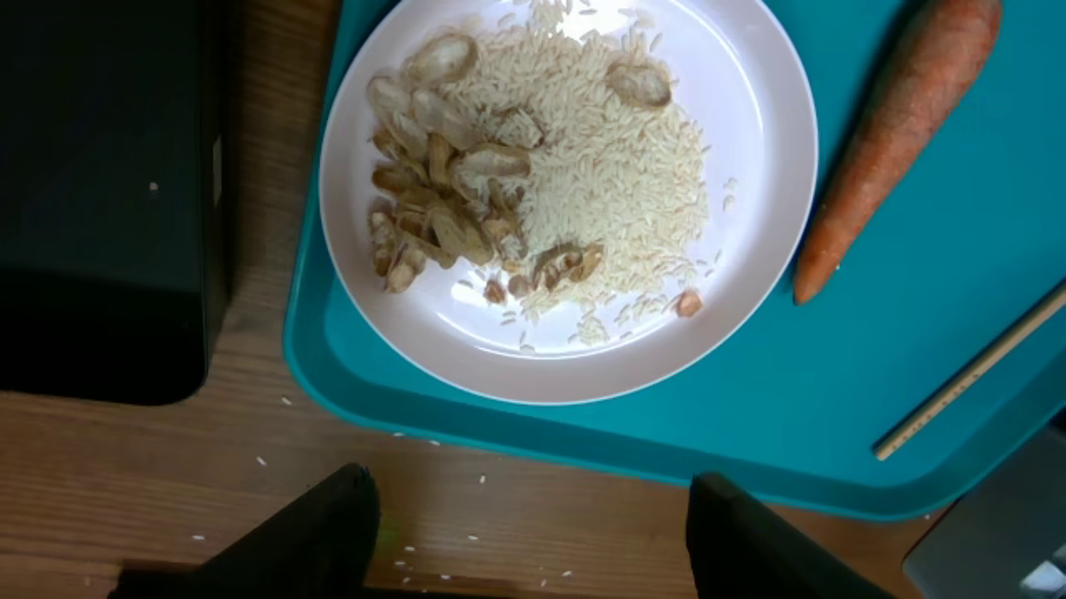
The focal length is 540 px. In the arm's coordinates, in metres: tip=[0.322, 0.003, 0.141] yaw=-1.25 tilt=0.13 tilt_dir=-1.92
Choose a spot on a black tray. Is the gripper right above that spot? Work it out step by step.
Black tray: pixel (100, 185)
Going straight down, the gripper lands at: (498, 221)
Offset right in the picture ≈ -0.150 m
Offset up in the picture ≈ 0.010 m
Picture right, in the arm's axes = (cos(yaw), sin(yaw)) = (cos(-1.25), sin(-1.25)) = (0.315, -0.949)
Picture up, in the arm's axes = (-sin(yaw), cos(yaw)) = (0.949, 0.315)
Move = offset right · picture right + offset up · picture up = -0.150 · (0.315, -0.949) + 0.010 · (0.949, 0.315) = (-0.038, 0.145) m
Target = tip + move = (0.322, 0.003) + (-0.038, 0.145) = (0.284, 0.148) m
Length of the move = √((-0.038)² + 0.145²) = 0.150 m
Lined up (within 0.02 m)? 0.150 ≥ 0.02, so no
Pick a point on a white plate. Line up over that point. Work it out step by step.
White plate: pixel (767, 250)
Going straight down, the gripper lands at: (498, 221)
Offset right in the picture ≈ 0.113 m
Offset up in the picture ≈ -0.021 m
Picture right, in the arm's axes = (cos(yaw), sin(yaw)) = (cos(-1.25), sin(-1.25)) = (0.315, -0.949)
Picture up, in the arm's axes = (-sin(yaw), cos(yaw)) = (0.949, 0.315)
Move = offset right · picture right + offset up · picture up = 0.113 · (0.315, -0.949) + (-0.021) · (0.949, 0.315) = (0.016, -0.114) m
Target = tip + move = (0.322, 0.003) + (0.016, -0.114) = (0.338, -0.111) m
Length of the move = √(0.016² + (-0.114)²) = 0.115 m
Already lined up (within 0.02 m)? 0.115 ≥ 0.02, so no
